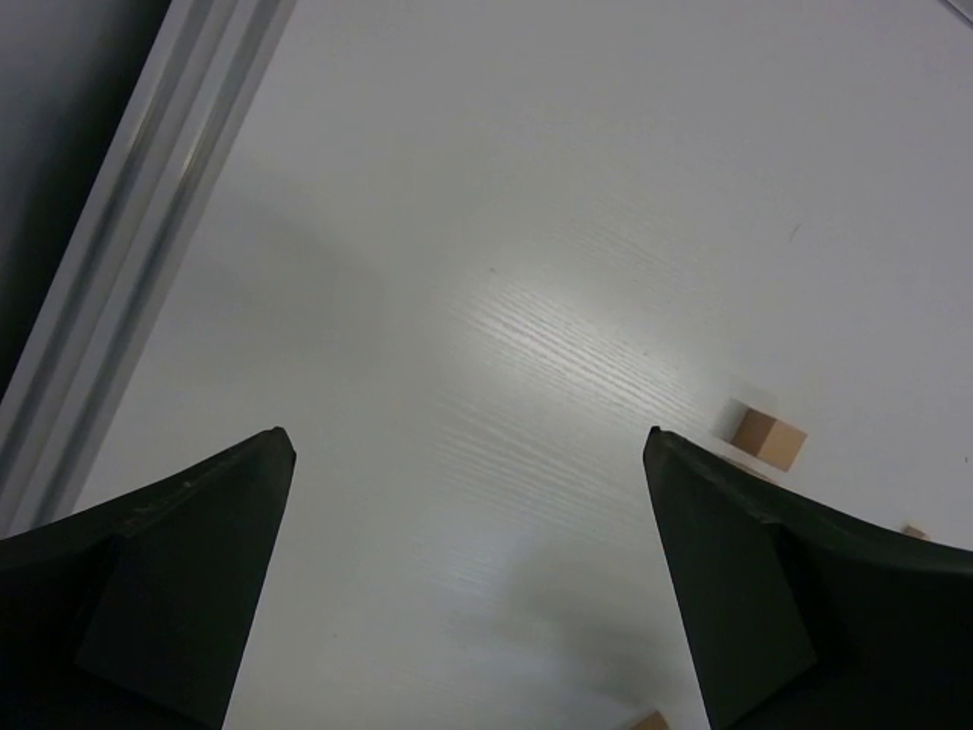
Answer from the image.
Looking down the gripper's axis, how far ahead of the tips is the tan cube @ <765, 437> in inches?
approx. 5.3 in
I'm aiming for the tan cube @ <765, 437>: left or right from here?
right
